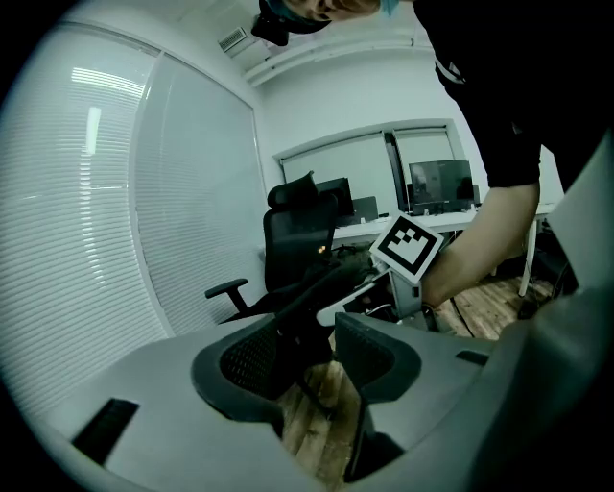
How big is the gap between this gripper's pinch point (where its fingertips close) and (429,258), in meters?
0.131

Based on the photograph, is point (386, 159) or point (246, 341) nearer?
point (246, 341)

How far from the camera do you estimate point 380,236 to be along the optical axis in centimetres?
16.4

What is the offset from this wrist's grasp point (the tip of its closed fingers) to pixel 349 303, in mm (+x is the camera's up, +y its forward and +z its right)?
(-23, 68, 48)

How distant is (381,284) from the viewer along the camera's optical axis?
0.166 metres

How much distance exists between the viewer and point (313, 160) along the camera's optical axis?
1750 millimetres

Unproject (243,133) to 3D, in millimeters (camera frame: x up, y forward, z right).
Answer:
(1183, 1247, -674)

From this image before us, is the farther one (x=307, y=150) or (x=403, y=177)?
(x=307, y=150)

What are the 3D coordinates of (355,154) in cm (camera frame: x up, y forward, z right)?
(110.9, 157.0, 59.7)

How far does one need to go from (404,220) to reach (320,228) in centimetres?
56.5

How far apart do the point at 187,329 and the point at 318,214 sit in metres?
0.972

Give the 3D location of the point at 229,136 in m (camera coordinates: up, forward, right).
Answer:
(1.000, 1.075, -0.715)

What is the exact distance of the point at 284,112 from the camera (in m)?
1.575

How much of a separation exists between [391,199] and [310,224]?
135.6 cm

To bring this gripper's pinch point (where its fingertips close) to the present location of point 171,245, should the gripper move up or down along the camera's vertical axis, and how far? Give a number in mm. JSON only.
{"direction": "up", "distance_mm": 48}

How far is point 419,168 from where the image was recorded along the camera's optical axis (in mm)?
1028

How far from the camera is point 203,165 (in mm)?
843

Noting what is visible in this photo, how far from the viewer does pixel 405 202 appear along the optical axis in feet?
5.096

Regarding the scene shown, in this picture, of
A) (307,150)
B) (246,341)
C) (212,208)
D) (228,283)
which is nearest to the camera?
(246,341)

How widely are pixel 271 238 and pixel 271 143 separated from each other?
1.585 metres

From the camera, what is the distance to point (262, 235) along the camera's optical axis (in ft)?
4.687

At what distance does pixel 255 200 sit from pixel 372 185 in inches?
53.19

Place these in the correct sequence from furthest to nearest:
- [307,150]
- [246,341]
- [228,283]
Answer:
[307,150]
[228,283]
[246,341]

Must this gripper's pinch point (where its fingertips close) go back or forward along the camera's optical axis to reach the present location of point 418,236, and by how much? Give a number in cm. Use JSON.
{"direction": "forward", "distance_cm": 3.1}

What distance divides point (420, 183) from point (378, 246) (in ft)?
4.743

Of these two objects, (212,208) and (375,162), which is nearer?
(212,208)

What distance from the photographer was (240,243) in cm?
113.4
